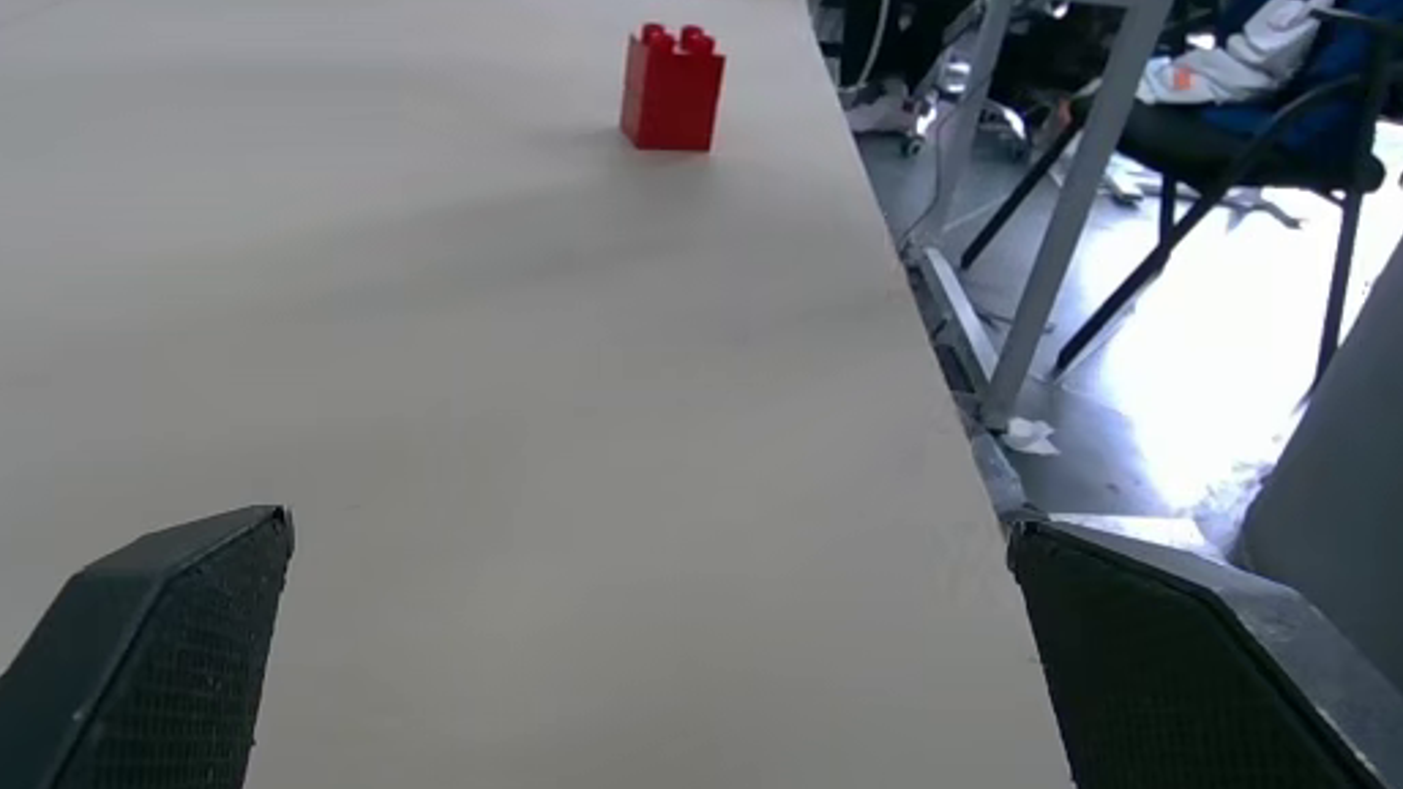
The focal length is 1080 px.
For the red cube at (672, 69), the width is 3.7 cm.
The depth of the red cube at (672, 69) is 41.5 cm.
